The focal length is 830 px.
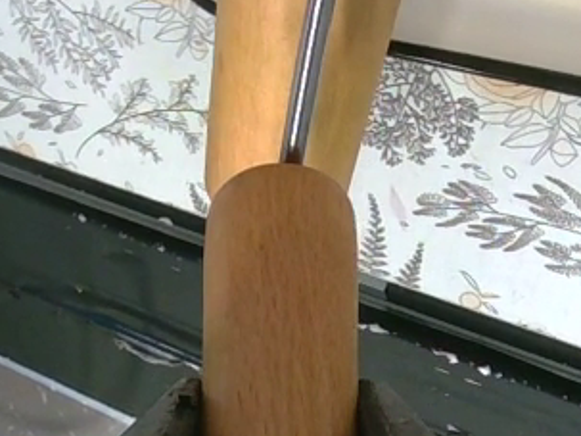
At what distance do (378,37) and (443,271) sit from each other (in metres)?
0.170

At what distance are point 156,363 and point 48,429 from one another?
12.7 cm

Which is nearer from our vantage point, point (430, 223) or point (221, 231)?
point (221, 231)

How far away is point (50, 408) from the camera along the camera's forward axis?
50.4 centimetres

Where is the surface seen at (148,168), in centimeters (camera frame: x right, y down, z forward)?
(-6.6, -2.3, 38.9)

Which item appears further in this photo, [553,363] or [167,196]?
[167,196]

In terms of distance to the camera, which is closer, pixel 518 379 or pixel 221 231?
pixel 221 231

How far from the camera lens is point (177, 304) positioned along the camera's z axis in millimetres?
415

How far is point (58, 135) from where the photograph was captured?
1.343 feet

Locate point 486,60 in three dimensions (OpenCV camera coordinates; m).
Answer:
(0.067, -0.053, 0.291)

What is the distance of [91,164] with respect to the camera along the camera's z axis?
40.6 cm

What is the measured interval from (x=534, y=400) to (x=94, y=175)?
0.229 meters

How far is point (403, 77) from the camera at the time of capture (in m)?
0.310

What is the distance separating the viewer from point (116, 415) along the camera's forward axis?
476 millimetres

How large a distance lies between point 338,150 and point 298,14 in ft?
0.134

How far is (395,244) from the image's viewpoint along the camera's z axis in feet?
1.116

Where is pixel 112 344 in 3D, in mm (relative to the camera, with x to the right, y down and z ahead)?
(-98, 70, 450)

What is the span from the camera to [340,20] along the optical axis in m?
0.171

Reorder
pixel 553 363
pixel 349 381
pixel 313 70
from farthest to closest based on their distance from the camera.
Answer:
pixel 553 363, pixel 313 70, pixel 349 381

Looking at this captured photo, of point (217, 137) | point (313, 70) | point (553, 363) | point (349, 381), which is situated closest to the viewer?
point (349, 381)

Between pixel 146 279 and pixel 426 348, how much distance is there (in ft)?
0.490

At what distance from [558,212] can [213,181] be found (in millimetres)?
148

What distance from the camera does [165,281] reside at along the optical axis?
0.413m
